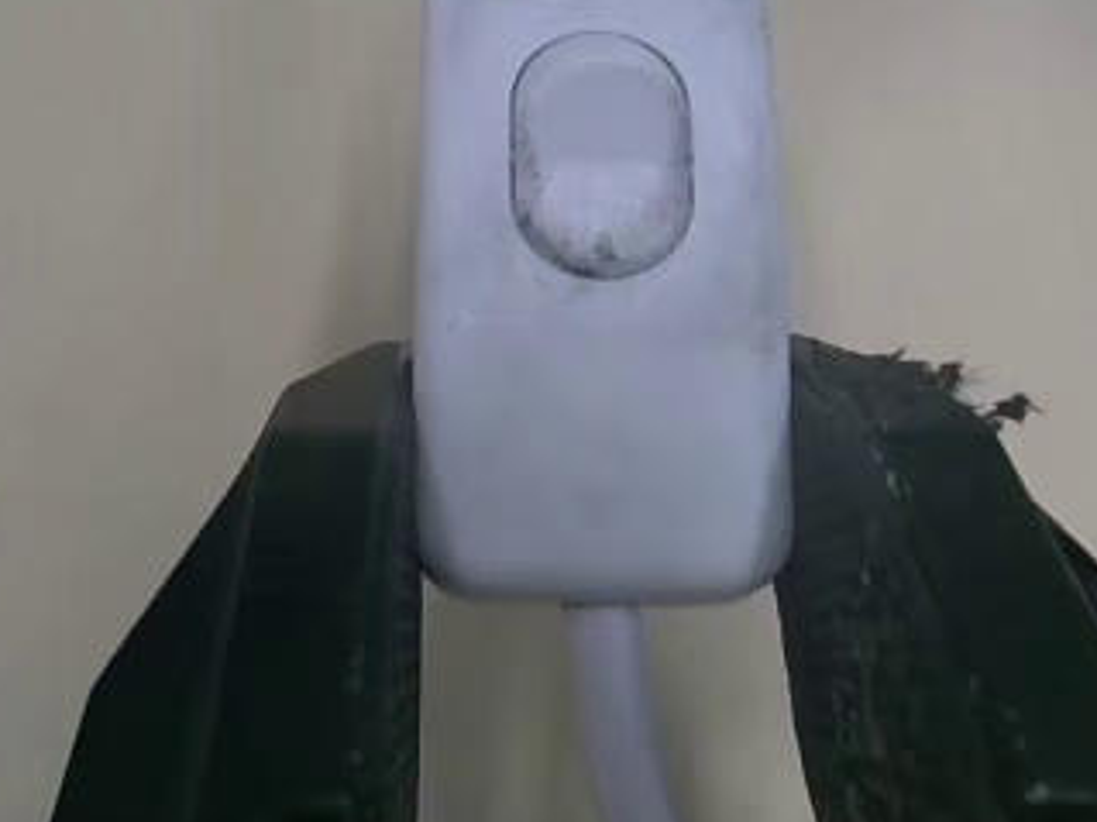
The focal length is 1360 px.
Q: The switch width, in centimeters?
A: 1.1 centimetres
Q: What's the distance to the switch from the camera position?
[a] 3.9 centimetres
[b] 8.2 centimetres
[c] 0.9 centimetres
[d] 1.8 centimetres
A: [b]
